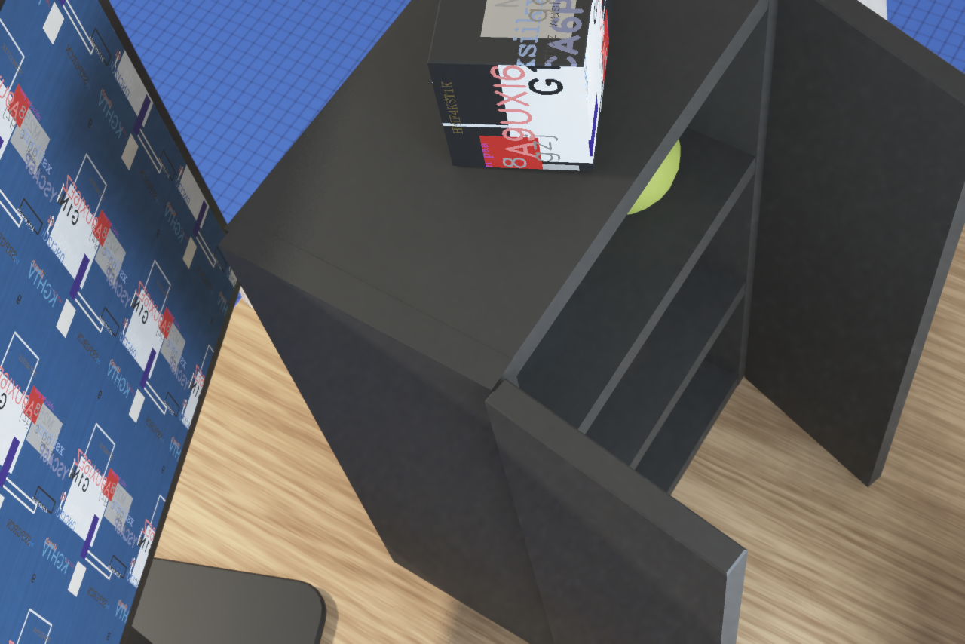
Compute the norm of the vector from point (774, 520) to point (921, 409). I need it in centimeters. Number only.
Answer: 14.6
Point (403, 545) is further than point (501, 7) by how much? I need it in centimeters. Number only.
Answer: 37.6
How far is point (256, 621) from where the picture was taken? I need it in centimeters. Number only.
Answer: 102.1
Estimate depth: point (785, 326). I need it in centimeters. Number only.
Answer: 95.0
